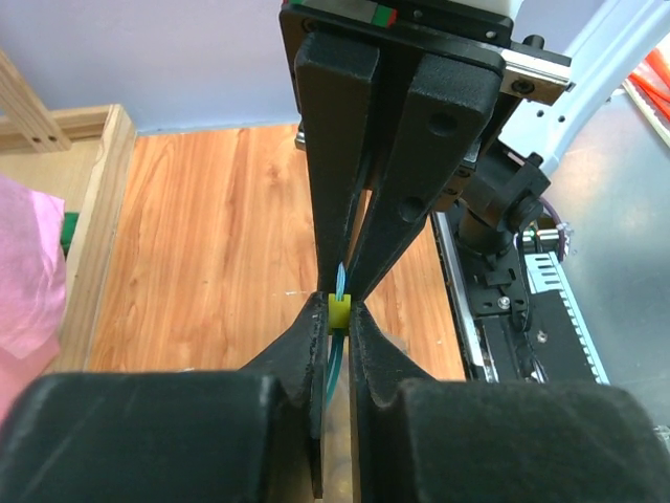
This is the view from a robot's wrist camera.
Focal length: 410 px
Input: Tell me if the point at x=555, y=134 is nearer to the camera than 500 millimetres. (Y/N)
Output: Y.
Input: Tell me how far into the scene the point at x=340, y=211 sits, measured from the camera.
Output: Roughly 138 millimetres.
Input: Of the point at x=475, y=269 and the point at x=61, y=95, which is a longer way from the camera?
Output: The point at x=61, y=95.
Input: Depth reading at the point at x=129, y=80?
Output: Roughly 618 millimetres.
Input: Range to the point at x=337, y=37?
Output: Roughly 103 millimetres.
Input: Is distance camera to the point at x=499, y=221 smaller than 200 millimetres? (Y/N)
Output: N.
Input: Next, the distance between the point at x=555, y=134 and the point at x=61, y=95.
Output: Roughly 698 millimetres.
